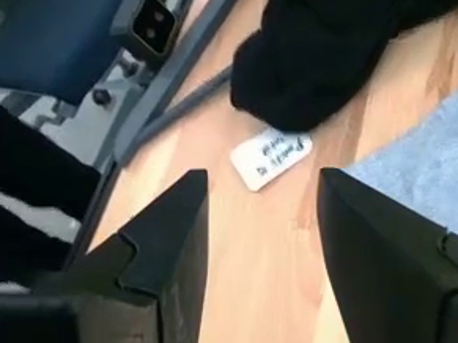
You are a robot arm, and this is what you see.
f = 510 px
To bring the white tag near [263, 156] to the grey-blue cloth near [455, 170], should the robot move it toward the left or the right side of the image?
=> right
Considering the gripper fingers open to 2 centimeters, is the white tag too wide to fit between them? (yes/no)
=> yes
